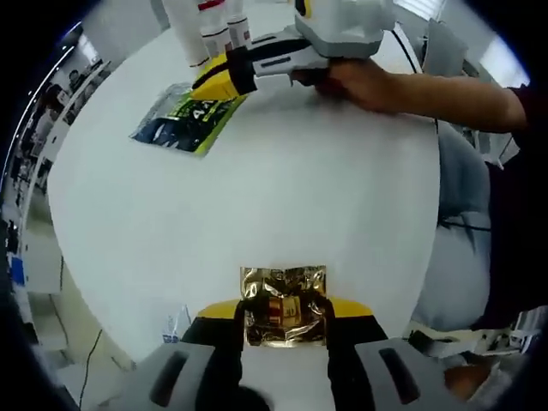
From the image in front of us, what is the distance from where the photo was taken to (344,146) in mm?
164

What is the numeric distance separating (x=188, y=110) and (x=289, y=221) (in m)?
0.188

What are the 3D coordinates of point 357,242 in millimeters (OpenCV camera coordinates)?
(69, 30, 137)

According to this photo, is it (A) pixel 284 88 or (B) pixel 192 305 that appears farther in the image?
(A) pixel 284 88

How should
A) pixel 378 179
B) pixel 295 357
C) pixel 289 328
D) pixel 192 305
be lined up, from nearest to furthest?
pixel 289 328, pixel 295 357, pixel 192 305, pixel 378 179

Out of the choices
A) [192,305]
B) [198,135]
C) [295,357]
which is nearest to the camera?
[295,357]

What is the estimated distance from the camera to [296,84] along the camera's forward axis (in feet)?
0.638

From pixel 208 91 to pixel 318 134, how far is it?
0.115 metres

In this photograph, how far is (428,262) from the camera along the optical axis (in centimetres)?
12.4

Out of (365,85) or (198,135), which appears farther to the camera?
(198,135)

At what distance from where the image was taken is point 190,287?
0.135m

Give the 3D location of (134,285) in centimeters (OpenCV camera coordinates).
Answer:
(-15.1, 8.2, 13.7)

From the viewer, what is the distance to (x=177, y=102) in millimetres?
199

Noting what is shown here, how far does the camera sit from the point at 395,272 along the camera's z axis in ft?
0.415

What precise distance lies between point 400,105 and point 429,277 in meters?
0.188

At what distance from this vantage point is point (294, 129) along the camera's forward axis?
6.77 inches

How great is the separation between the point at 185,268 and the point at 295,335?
10.8 cm

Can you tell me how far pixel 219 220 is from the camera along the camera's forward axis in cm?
15.0

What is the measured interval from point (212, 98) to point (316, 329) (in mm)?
204

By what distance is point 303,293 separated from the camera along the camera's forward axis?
0.093 m

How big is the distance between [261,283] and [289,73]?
0.159 m

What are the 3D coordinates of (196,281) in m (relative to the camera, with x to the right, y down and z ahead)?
(-0.067, 0.064, 0.137)
